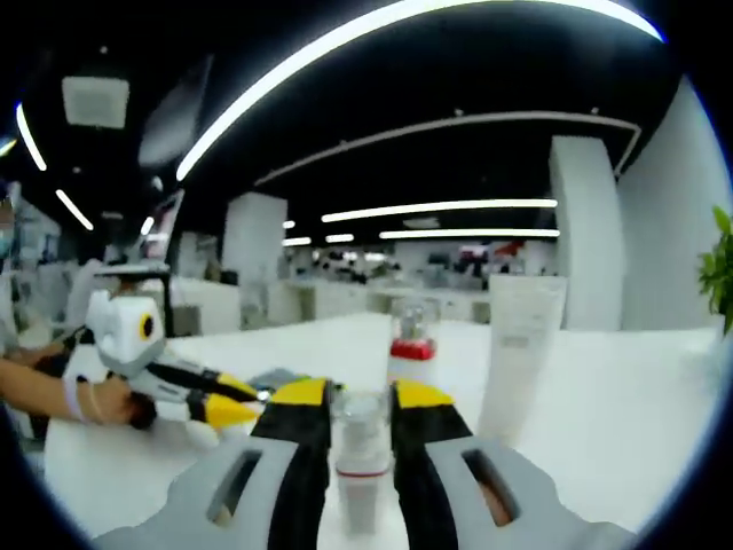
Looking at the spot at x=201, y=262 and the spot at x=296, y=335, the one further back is the spot at x=201, y=262.
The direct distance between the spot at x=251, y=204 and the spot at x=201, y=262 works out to 1.6 m.
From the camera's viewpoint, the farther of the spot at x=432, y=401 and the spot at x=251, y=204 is the spot at x=251, y=204.
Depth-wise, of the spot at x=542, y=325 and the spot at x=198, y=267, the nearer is the spot at x=542, y=325.
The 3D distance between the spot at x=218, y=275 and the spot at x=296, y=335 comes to 3.9 m.
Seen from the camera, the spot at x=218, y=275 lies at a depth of 3.8 m.
